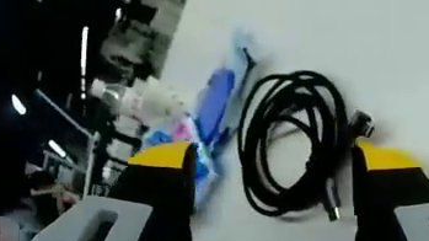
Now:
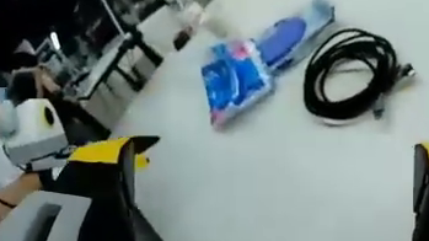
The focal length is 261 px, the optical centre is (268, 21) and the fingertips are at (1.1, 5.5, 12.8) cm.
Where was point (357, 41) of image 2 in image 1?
[284, 89]
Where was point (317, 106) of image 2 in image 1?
[265, 196]
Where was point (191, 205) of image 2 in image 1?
out of view
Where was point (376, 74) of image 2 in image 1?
[312, 137]
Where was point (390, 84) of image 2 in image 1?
[339, 156]
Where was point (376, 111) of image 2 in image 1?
[329, 210]
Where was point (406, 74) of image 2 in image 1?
[359, 132]
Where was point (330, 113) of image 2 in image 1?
[281, 204]
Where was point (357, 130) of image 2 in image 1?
[313, 226]
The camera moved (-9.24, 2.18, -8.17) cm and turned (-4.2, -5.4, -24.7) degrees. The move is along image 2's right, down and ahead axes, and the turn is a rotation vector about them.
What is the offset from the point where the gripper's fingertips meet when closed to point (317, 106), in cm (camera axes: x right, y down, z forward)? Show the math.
Same point in image 1: (265, 196)
Lens distortion: too large to triangulate
Estimated depth ~ 25.3 cm
Right of the camera ~ 5.0 cm
Down from the camera ~ 8.6 cm
From the fingertips = (right, down, depth) - fingertips = (5.0, 8.6, 25.3) - (1.1, 5.5, 12.8) = (3.9, 3.1, 12.5) cm
Would closing now pinch that exact spot? no
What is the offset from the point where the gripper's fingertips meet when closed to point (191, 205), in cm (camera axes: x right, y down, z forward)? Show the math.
Same point in image 1: out of view, so can't triangulate
Estimated depth ~ 24.9 cm
Right of the camera ~ -9.4 cm
Down from the camera ~ 22.4 cm
From the fingertips = (right, down, depth) - fingertips = (-9.4, 22.4, 24.9) - (1.1, 5.5, 12.8) = (-10.5, 16.9, 12.1) cm
Would closing now pinch that exact spot? no
